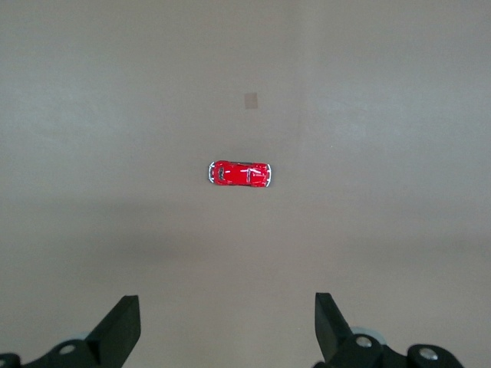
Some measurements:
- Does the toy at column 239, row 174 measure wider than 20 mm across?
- yes
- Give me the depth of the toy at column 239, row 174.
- About 56 cm.
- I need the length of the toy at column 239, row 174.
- Looks like 12 cm.
